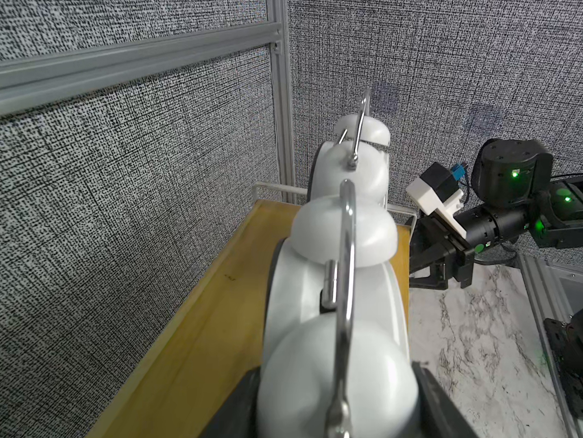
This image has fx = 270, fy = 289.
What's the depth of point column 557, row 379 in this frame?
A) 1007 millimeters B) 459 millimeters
B
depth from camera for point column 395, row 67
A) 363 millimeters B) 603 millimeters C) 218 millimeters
B
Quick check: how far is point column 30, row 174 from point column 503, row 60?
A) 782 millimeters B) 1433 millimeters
A
